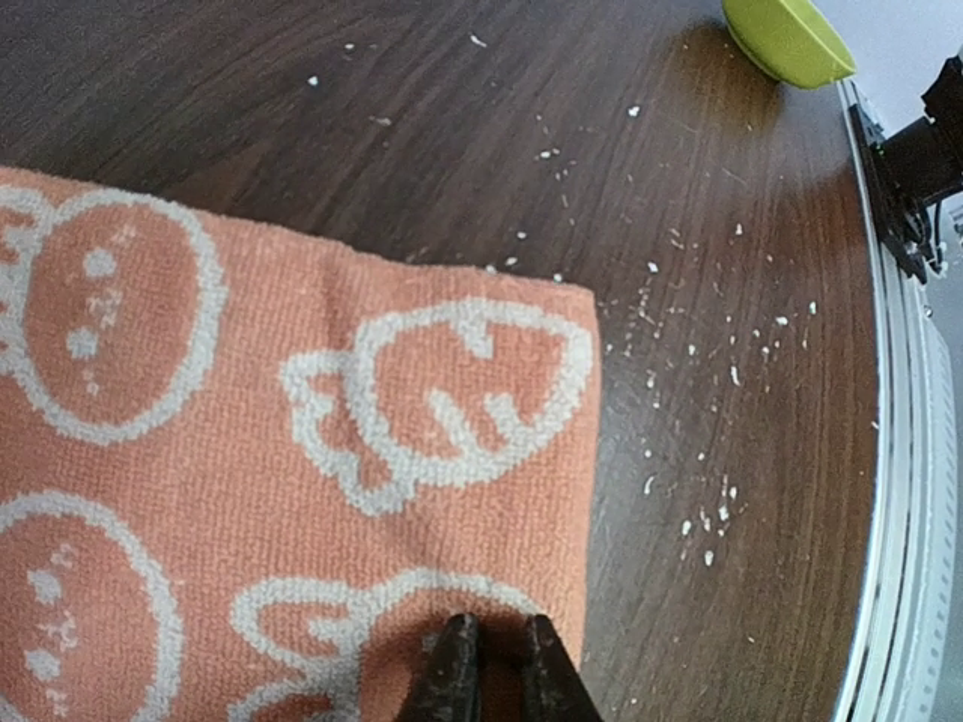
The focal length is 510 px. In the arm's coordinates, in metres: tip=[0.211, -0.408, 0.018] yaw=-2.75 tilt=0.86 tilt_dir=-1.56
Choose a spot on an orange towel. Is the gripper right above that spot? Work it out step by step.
Orange towel: at (289, 450)
Going straight down, the gripper lands at: (499, 638)
Error right in the picture ≈ -0.043 m
Error up in the picture ≈ 0.034 m
Picture right, in the arm's axes = (cos(yaw), sin(yaw)) = (cos(-2.75), sin(-2.75)) = (-0.924, -0.382)
Picture up, in the arm's axes = (-sin(yaw), cos(yaw)) = (0.382, -0.924)
Move = error right · picture right + error up · picture up = -0.043 · (-0.924, -0.382) + 0.034 · (0.382, -0.924) = (0.053, -0.015) m
Goal = tip + move = (0.211, -0.408) + (0.053, -0.015) = (0.264, -0.423) m
Length of the move = √(0.053² + (-0.015)²) = 0.055 m
Lined up (within 0.02 m)? 0.055 ≥ 0.02, so no
